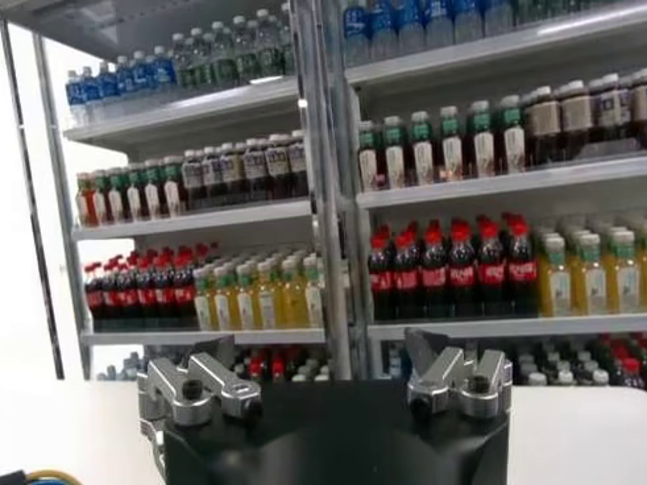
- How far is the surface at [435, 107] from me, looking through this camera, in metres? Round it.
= 1.42
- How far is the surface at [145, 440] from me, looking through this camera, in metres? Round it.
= 0.57
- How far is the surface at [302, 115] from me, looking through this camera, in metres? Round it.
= 1.09
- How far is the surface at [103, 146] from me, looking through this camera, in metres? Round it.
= 1.62
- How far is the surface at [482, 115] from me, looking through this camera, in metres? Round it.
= 1.12
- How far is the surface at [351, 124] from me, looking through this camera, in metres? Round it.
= 1.15
